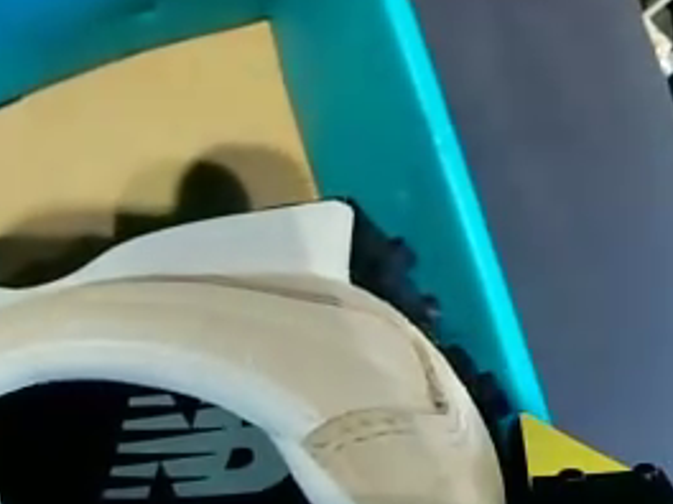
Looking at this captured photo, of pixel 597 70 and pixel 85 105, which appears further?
pixel 597 70

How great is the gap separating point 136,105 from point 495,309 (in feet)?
0.678

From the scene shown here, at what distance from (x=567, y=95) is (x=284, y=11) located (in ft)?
0.723

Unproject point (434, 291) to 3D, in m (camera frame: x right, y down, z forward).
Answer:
(0.036, 0.015, 0.196)

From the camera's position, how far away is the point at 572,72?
1.160 feet

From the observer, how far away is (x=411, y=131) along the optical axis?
0.564 ft

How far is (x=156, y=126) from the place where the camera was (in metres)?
0.265

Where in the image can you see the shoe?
(202, 319)

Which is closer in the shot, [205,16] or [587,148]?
[205,16]

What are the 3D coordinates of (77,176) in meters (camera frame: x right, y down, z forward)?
(-0.136, -0.035, 0.254)

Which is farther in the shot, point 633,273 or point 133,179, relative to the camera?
point 633,273

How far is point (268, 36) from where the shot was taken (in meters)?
0.282

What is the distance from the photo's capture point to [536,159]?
344 millimetres

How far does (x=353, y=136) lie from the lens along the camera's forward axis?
21.8 centimetres

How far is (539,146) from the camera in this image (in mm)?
345

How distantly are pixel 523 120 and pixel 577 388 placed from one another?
0.637 ft

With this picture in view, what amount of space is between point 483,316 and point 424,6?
237 millimetres

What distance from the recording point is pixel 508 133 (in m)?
0.338
